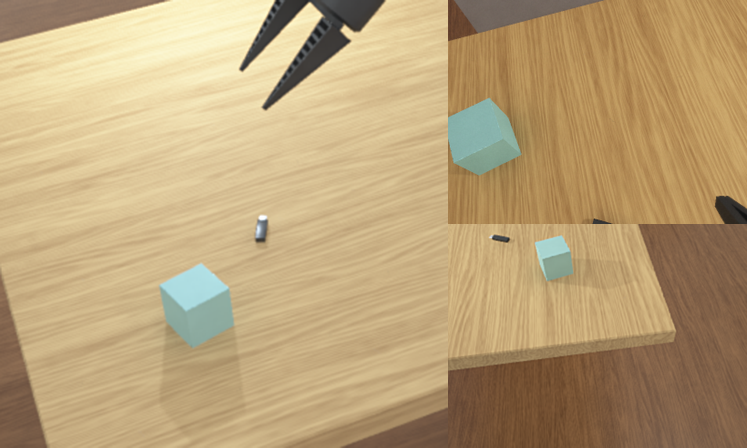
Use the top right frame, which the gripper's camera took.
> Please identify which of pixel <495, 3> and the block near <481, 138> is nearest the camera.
the block near <481, 138>
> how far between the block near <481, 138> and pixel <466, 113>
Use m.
0.032 meters
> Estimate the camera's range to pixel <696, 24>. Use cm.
34.1 centimeters
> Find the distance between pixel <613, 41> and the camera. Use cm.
34.5 centimeters
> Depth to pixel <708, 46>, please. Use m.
0.326 meters
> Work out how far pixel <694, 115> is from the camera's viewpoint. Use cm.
29.4 centimeters
